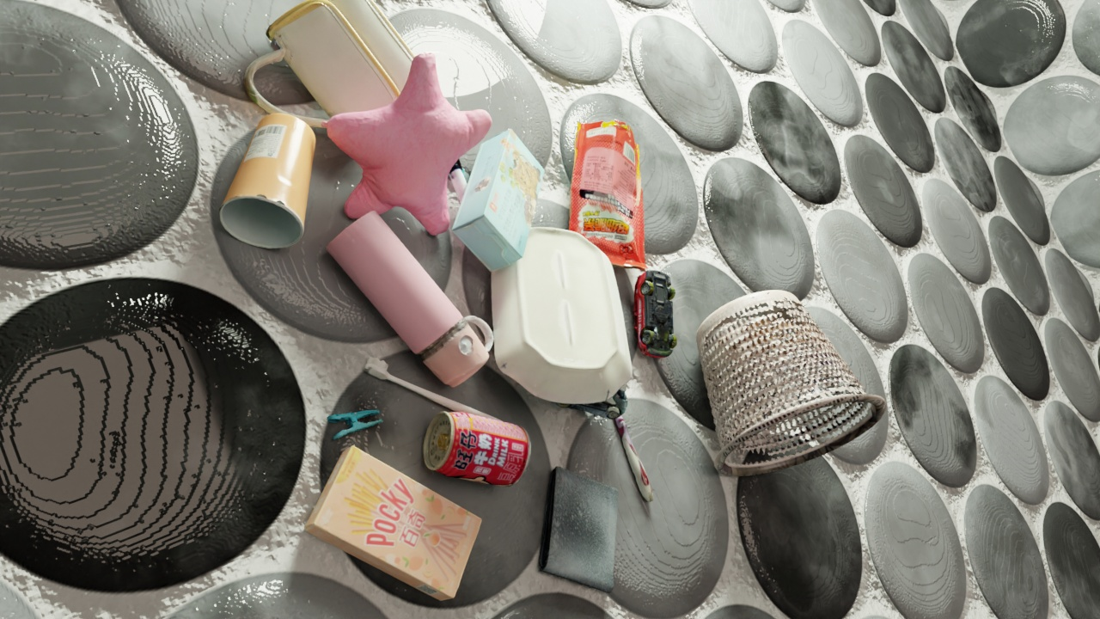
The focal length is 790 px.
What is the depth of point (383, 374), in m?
0.833
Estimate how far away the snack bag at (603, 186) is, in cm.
108.9
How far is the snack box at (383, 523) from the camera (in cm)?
75.5
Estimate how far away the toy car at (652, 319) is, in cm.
106.4
